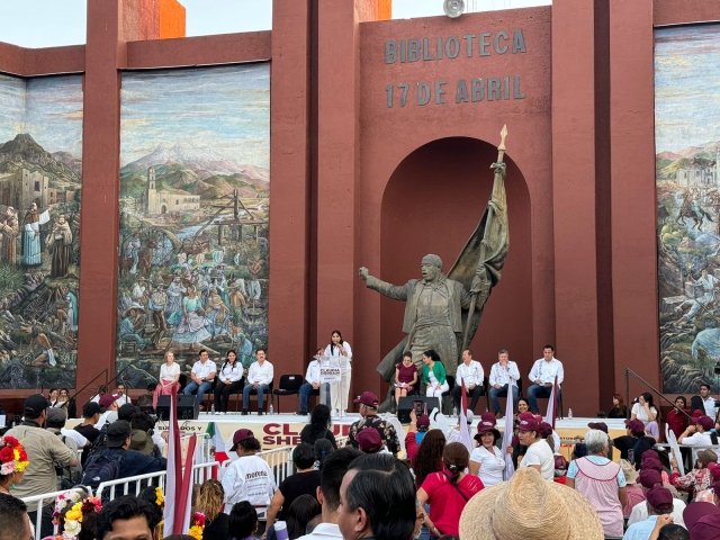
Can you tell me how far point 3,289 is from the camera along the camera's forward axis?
65.3ft

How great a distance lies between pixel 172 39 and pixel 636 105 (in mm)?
8788

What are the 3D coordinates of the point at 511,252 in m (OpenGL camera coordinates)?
(2.82, 0.32, -19.33)

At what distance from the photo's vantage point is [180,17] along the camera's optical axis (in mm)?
23688

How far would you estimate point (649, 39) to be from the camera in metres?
17.6

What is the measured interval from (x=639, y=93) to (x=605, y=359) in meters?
4.54

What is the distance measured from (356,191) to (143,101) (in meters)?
4.63

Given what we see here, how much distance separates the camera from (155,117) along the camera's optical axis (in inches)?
780

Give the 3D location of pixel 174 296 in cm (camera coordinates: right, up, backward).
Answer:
(-345, -49, -1931)

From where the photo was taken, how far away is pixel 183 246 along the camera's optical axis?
63.6ft

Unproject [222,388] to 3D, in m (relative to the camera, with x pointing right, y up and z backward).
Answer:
(-2.24, -1.93, -16.86)

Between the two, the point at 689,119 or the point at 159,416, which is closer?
the point at 159,416

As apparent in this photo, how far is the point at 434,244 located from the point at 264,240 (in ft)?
10.8

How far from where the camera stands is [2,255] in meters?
19.9

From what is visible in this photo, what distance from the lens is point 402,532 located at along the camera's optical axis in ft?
9.67

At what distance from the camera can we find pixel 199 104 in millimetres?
19688

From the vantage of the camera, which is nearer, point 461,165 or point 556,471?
point 556,471

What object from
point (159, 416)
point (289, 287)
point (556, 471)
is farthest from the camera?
point (289, 287)

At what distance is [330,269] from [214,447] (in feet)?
25.4

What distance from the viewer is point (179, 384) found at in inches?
658

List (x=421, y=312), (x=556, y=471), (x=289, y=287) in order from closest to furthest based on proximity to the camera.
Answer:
1. (x=556, y=471)
2. (x=421, y=312)
3. (x=289, y=287)

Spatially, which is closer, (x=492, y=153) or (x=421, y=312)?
(x=421, y=312)

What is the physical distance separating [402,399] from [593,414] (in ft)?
17.4
